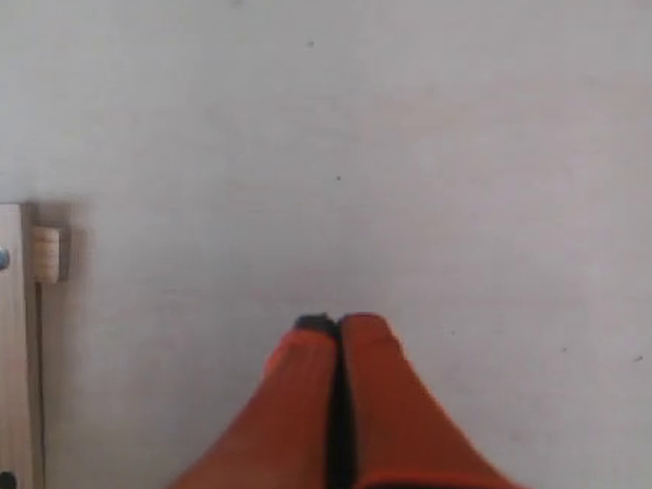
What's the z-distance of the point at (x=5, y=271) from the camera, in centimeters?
24.8
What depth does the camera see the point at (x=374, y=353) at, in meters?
0.103
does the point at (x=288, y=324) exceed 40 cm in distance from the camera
No
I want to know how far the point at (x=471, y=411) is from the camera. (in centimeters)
24.0
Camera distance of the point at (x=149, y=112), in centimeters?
25.1
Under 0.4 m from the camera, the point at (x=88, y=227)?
Yes
